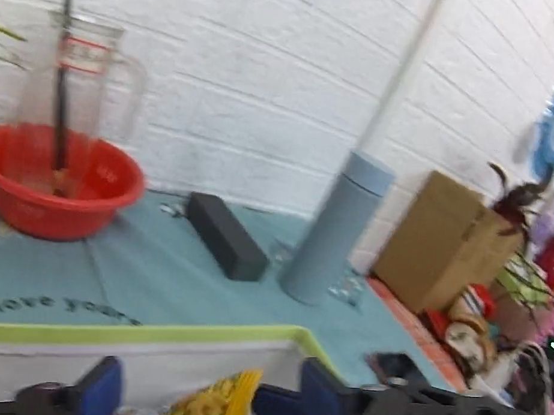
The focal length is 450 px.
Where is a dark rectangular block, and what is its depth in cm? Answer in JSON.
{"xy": [227, 236], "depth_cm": 53.6}
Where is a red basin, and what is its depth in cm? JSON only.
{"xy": [61, 219], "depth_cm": 41.0}
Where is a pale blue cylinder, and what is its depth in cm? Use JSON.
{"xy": [338, 227], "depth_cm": 49.5}
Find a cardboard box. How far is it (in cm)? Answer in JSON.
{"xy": [440, 239], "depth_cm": 79.6}
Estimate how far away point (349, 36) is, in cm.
57.5
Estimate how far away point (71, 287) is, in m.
0.397
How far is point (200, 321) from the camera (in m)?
0.433
